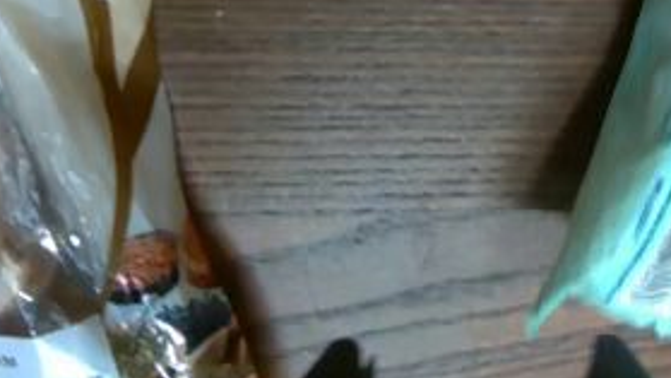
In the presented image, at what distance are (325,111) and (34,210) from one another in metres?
0.055

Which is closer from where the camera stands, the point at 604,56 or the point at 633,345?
the point at 604,56

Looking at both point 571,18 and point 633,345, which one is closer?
point 571,18

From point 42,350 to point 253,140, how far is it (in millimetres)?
54

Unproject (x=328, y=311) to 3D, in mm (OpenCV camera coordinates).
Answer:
(-1, 28, 186)

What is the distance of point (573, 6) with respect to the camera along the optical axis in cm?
14.6

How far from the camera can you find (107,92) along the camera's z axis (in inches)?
5.98

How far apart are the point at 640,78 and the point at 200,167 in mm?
91

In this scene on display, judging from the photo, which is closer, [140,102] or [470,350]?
[140,102]

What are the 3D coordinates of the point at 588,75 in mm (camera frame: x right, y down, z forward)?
(51, -23, 153)

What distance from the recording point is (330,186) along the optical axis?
0.555ft

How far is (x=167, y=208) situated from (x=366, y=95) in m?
0.045

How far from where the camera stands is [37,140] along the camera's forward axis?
147 mm

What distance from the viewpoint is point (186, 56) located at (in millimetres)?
157

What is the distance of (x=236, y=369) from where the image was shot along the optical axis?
176 mm

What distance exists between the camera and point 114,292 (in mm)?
159

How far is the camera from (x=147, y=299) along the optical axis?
0.161 m

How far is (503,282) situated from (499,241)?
1.1cm

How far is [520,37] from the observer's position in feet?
0.491

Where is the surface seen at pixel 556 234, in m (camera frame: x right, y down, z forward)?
(0.050, 0.010, 0.172)

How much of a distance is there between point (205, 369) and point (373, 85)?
2.68 inches
